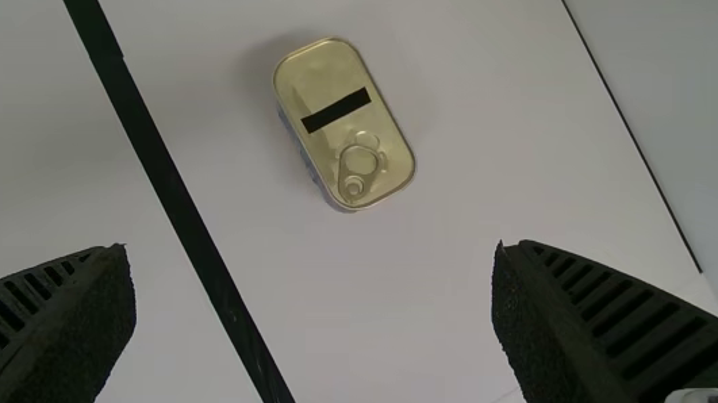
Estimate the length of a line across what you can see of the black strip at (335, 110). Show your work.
Real span ≈ 4.3 cm
Edge pixels: (305, 126), (368, 94)
Span in the image = sqrt((368 - 305)^2 + (126 - 94)^2) = 71 px
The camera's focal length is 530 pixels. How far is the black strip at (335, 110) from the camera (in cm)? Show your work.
Distance from the camera = focal length * real span / span in the image = 530 * 4.3 / 71 = 32.1 cm
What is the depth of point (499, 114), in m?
0.376
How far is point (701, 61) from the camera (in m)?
0.313
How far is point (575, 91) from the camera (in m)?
0.386
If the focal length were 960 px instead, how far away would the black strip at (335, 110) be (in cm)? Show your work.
Distance from the camera = focal length * real span / span in the image = 960 * 4.3 / 71 = 58.1 cm
